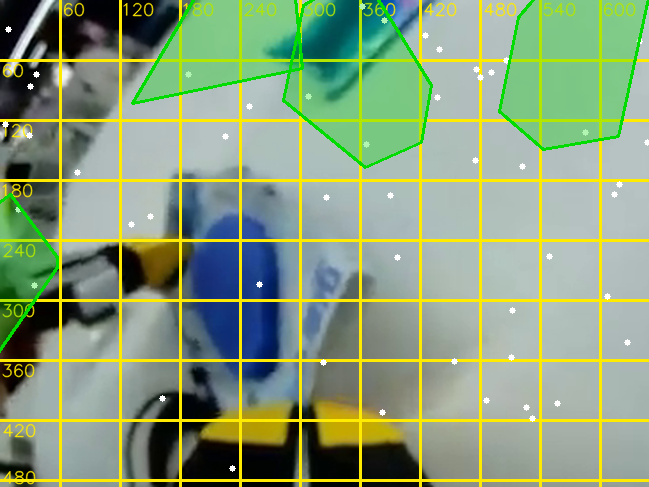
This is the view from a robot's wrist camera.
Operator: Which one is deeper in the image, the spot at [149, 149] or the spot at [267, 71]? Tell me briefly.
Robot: My answer is the spot at [149, 149].
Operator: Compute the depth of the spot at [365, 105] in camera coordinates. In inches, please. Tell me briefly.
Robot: Roughly 8.7 in.
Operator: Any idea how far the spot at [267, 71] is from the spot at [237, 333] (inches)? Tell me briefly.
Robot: Best guess: 10.0 in.
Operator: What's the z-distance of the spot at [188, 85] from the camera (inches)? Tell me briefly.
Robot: Depth: 18.8 in.
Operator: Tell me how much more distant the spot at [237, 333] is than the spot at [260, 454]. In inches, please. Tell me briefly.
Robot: 3.7 in more distance.
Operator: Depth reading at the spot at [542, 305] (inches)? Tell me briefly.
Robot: Its depth is about 4.7 in.
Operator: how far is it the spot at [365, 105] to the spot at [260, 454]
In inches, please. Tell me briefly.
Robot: Somewhere around 7.9 in.
